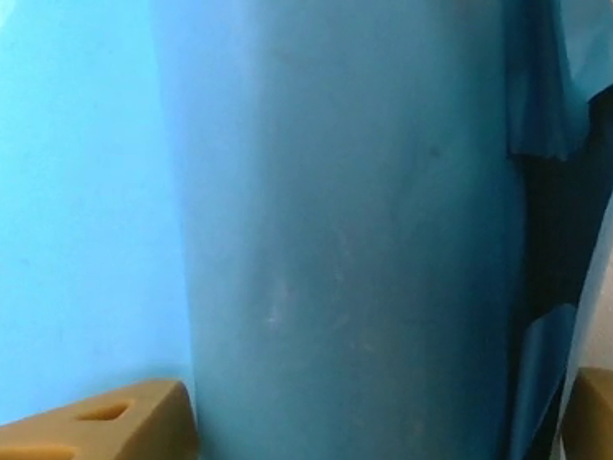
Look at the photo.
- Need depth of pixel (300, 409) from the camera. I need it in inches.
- Roughly 2.9in.
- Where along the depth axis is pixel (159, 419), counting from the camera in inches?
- Roughly 3.4in.
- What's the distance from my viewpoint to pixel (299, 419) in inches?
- Roughly 2.9in.
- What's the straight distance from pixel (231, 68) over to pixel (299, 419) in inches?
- Roughly 1.6in.
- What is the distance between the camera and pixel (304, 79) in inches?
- Roughly 2.6in.
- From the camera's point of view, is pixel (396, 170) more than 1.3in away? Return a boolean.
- True
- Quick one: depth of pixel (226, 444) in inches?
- Roughly 3.1in.
